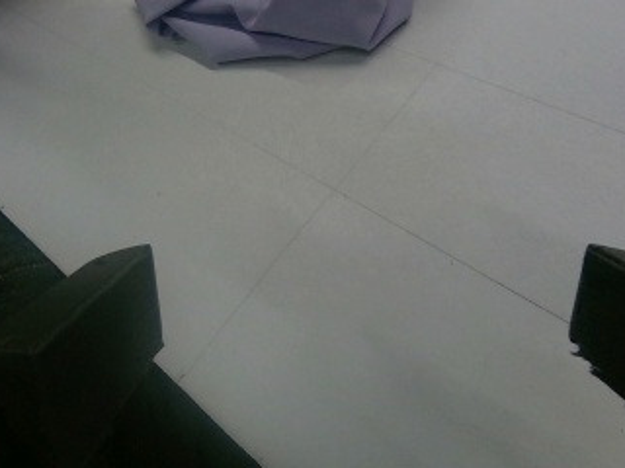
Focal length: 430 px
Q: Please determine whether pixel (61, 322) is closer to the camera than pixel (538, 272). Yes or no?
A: Yes.
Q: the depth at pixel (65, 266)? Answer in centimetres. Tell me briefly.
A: 21.5 cm, roughly.
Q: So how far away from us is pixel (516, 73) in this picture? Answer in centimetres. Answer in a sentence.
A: It's 21.0 cm away.
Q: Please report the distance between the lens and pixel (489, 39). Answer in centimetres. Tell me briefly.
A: 22.4 cm from the camera.
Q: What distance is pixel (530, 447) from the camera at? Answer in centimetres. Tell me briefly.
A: About 14.1 cm.
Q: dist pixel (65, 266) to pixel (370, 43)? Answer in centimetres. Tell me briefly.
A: roughly 19.6 cm
